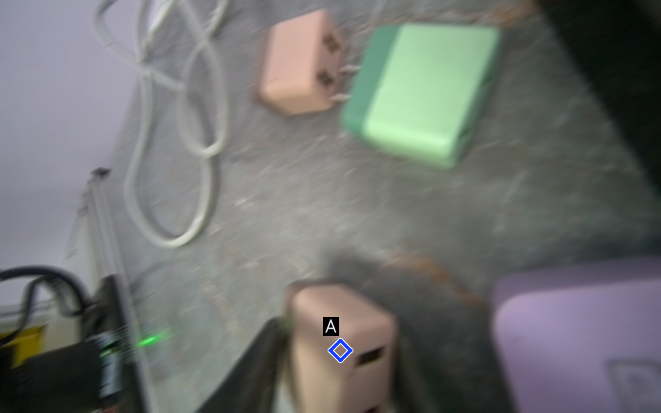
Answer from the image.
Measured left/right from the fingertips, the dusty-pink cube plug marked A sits 3 mm to the right.
